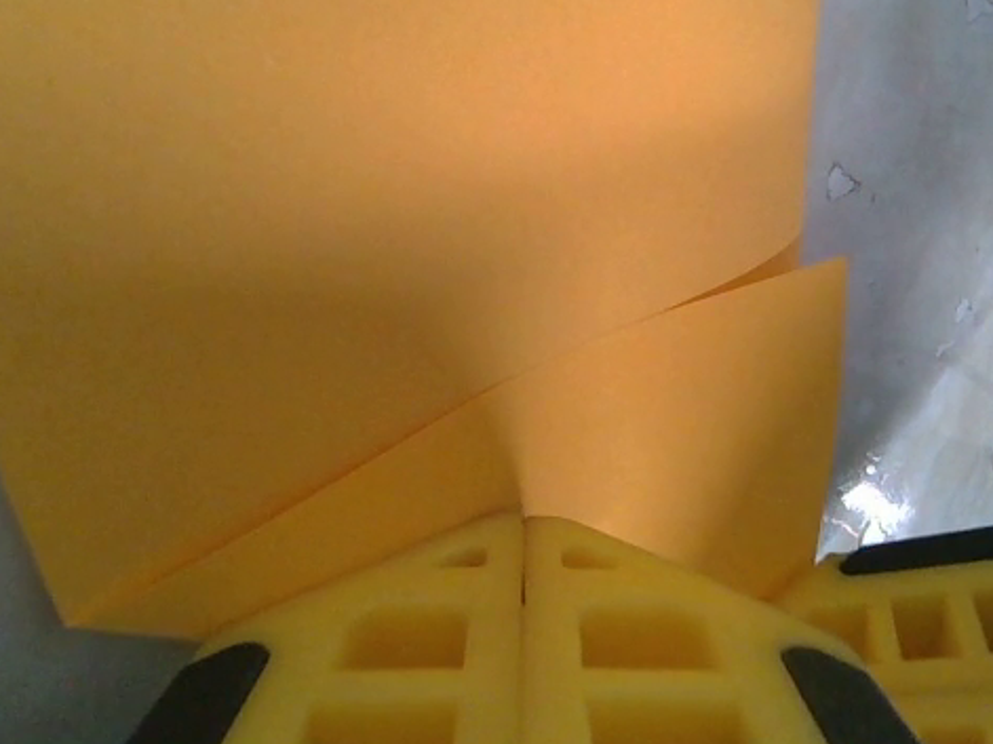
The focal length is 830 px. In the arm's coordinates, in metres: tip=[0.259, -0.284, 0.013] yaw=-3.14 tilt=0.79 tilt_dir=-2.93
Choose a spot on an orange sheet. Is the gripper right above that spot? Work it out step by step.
Orange sheet: pixel (310, 85)
Where the gripper would land: (511, 551)
Gap right in the image ≈ -0.022 m
Gap up in the image ≈ 0.054 m
Image right, in the arm's axes = (cos(yaw), sin(yaw)) = (cos(-3.14), sin(-3.14)) = (-1.000, -0.002)
Image up, in the arm's axes = (-sin(yaw), cos(yaw)) = (0.002, -1.000)
Move = gap right × image right + gap up × image up = -0.022 × (-1.000, -0.002) + 0.054 × (0.002, -1.000) = (0.022, -0.054) m
Goal = tip + move = (0.259, -0.284) + (0.022, -0.054) = (0.281, -0.338) m
Length of the move = √(0.022² + (-0.054)²) = 0.058 m
Lined up (within 0.02 m)? 0.058 ≥ 0.02, so no
